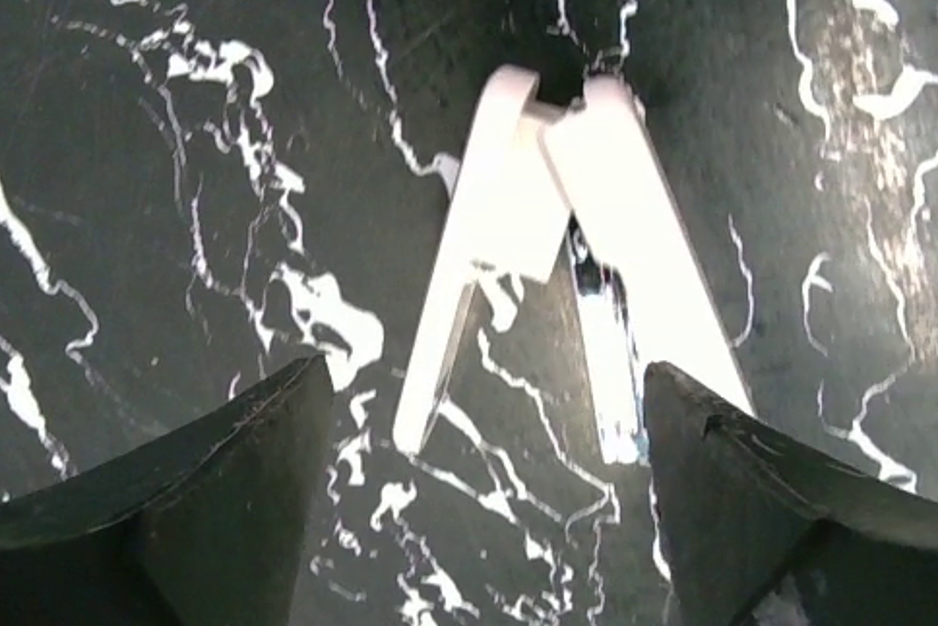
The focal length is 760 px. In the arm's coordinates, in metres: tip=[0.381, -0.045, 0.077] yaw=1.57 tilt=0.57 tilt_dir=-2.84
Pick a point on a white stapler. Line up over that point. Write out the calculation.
White stapler: at (541, 165)
Where the gripper would land: (528, 275)
Offset right in the picture ≈ 0.006 m
Offset up in the picture ≈ 0.036 m
Picture right, in the arm's axes = (cos(yaw), sin(yaw)) = (cos(1.57), sin(1.57)) = (0.001, 1.000)
Picture up, in the arm's axes = (-sin(yaw), cos(yaw)) = (-1.000, 0.001)
Move = offset right · picture right + offset up · picture up = 0.006 · (0.001, 1.000) + 0.036 · (-1.000, 0.001) = (-0.036, 0.006) m
Target = tip + move = (0.381, -0.045) + (-0.036, 0.006) = (0.345, -0.039) m
Length of the move = √((-0.036)² + 0.006²) = 0.036 m
Lined up already (within 0.02 m)? 0.036 ≥ 0.02, so no
